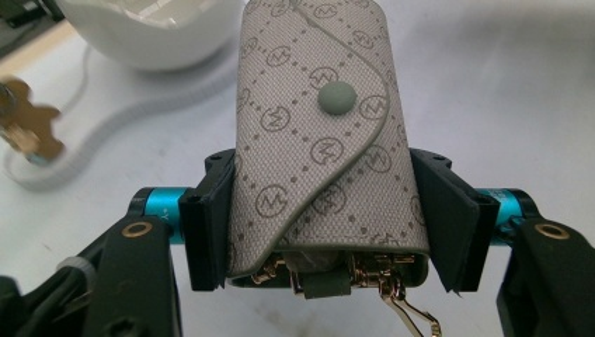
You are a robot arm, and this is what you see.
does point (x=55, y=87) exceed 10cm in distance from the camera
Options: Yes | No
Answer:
Yes
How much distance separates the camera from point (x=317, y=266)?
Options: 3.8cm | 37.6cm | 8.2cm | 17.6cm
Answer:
8.2cm
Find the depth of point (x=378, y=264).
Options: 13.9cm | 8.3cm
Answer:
8.3cm
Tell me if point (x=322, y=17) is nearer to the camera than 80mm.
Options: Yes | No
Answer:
No
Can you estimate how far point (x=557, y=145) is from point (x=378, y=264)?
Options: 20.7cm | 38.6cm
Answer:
20.7cm
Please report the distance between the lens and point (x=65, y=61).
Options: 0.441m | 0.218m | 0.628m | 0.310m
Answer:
0.310m
